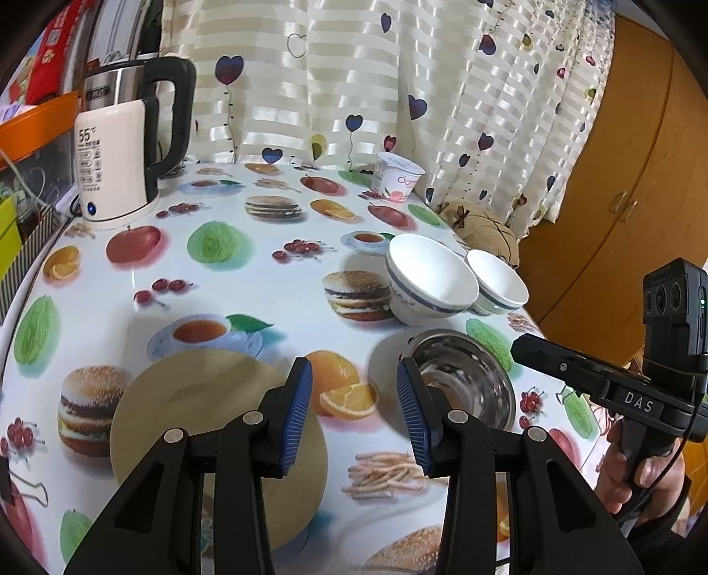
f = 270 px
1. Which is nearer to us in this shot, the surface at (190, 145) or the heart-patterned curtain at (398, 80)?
the surface at (190, 145)
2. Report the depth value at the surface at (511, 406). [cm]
roughly 21.4 centimeters
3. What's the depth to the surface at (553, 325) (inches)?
roughly 35.3 inches
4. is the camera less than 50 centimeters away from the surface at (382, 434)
yes
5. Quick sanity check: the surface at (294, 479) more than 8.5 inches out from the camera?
no
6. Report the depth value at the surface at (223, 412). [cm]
roughly 15.9 centimeters
